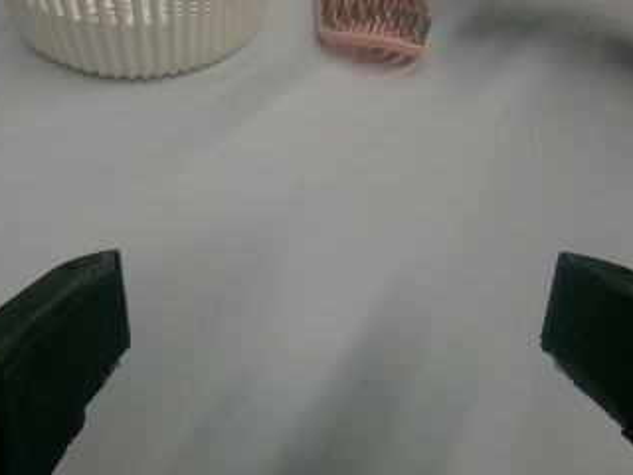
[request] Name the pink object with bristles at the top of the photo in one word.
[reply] Brush
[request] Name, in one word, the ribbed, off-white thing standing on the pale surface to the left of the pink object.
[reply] Basket
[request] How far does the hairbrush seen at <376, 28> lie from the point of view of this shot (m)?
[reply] 0.279 m
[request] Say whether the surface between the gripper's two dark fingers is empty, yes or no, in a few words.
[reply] Yes, it's empty.
